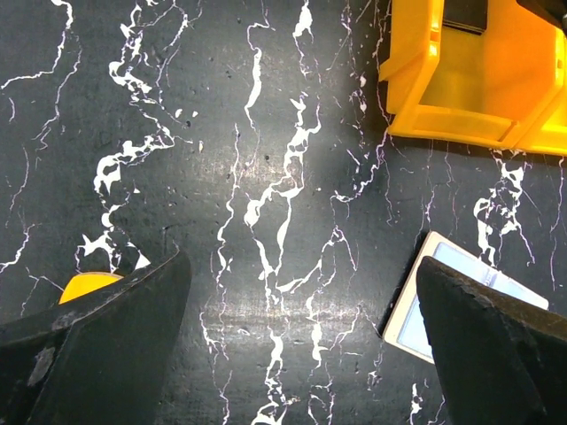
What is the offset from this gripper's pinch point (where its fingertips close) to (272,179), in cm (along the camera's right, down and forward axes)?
(-1.5, -4.5, 15.5)

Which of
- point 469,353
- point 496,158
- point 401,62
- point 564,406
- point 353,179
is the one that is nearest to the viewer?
point 564,406

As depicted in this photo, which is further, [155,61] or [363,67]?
[363,67]

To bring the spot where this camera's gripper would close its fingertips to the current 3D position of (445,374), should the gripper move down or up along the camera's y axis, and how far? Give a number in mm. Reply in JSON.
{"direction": "down", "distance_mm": 32}

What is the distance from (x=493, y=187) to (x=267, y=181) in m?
0.220

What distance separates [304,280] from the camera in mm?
308

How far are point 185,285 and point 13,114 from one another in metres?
0.205

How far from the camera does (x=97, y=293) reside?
0.104 meters

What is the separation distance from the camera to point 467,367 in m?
0.099

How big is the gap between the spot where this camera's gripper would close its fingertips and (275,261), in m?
0.156

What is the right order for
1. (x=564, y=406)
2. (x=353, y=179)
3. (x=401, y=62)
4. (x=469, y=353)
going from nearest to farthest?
1. (x=564, y=406)
2. (x=469, y=353)
3. (x=401, y=62)
4. (x=353, y=179)

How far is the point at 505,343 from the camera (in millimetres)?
80

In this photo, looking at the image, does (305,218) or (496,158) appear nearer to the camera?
(305,218)

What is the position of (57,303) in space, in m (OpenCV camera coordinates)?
(-0.153, 0.062, 0.266)

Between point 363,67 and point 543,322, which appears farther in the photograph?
point 363,67

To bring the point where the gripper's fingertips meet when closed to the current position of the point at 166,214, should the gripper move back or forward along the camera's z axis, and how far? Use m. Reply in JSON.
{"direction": "forward", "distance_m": 0.136}

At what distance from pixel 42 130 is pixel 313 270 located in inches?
8.57

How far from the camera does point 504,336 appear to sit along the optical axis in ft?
0.261

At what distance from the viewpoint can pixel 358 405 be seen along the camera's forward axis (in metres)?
0.316

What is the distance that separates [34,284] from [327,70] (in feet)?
0.879

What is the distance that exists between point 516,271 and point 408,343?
136 mm

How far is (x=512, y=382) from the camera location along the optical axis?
0.251 ft

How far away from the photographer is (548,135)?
32.0cm

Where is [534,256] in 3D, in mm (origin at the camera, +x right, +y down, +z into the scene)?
(251, 44, 364)

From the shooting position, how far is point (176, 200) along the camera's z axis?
0.287 m

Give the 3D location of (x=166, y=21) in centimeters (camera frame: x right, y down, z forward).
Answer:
(-8.6, -14.1, 28.8)

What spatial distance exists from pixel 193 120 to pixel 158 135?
0.028m
